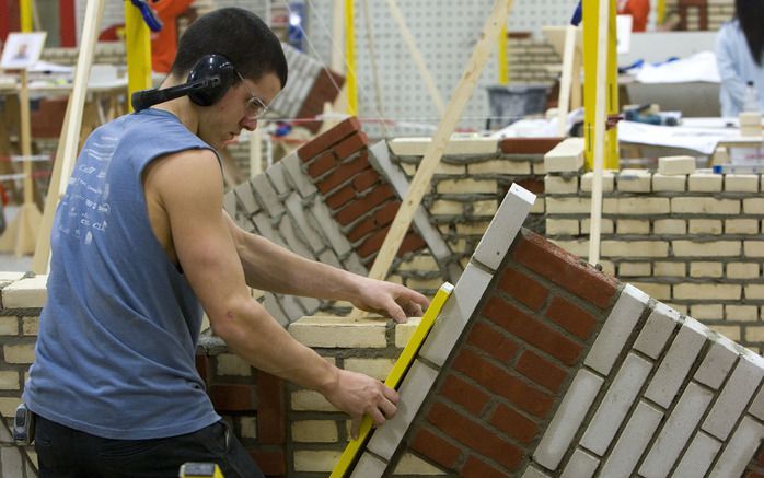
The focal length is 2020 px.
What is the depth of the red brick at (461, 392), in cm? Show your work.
Edges: (443, 383), (486, 406)
True span ≈ 11.6 cm
Apparent span = sqrt((486 - 443)^2 + (406 - 383)^2) = 49 px
Depth = focal length * true span / apparent span = 2020 * 11.6 / 49 = 478.2 cm
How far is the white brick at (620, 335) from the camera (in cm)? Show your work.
Edges: (639, 290), (594, 371)
True span ≈ 21.5 cm
Apparent span = sqrt((639 - 594)^2 + (371 - 290)^2) = 93 px
Depth = focal length * true span / apparent span = 2020 * 21.5 / 93 = 467.0 cm
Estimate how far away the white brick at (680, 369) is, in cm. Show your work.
Edges: (699, 322), (654, 403)
True span ≈ 21.4 cm
Apparent span = sqrt((699 - 654)^2 + (403 - 322)^2) = 93 px
Depth = focal length * true span / apparent span = 2020 * 21.4 / 93 = 464.8 cm
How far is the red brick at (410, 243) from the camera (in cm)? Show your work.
Edges: (400, 246), (426, 246)
True span ≈ 12.4 cm
Apparent span = 426 - 400 = 26 px
Depth = focal length * true span / apparent span = 2020 * 12.4 / 26 = 963.4 cm
